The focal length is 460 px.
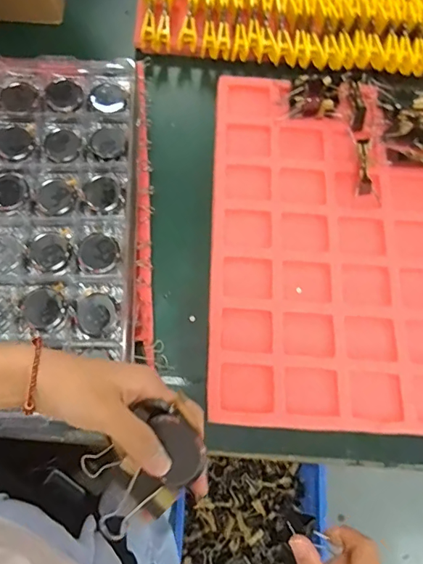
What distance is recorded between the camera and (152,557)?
58.3 centimetres

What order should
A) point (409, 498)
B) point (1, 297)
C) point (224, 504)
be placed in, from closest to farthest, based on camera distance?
point (1, 297) < point (224, 504) < point (409, 498)

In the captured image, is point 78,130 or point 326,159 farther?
point 326,159

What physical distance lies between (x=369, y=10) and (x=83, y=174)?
20.71 inches

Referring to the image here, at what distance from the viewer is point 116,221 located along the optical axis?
1.754ft

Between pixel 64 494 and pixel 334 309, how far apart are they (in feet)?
1.31

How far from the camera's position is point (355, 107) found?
0.67 metres

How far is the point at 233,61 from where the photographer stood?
703mm

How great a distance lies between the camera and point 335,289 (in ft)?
2.06

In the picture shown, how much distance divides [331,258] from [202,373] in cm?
23.3

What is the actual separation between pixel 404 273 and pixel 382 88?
29.2 cm

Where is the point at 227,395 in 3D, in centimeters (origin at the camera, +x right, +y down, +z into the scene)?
(1.8, 13.6, 57.5)

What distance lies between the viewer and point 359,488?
1438 millimetres

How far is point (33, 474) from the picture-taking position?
55.9 centimetres

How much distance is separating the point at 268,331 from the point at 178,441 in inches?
12.43

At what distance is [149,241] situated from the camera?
614 mm

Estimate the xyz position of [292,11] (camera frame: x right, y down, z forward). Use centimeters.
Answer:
(12.7, -42.2, 69.3)

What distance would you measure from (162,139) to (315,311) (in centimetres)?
35.9

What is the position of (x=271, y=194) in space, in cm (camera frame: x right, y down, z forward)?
(8.5, -12.4, 65.1)

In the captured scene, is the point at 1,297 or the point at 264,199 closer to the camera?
the point at 1,297

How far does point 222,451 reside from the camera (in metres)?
0.58

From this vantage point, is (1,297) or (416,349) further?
(416,349)

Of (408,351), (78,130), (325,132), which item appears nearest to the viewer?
(78,130)
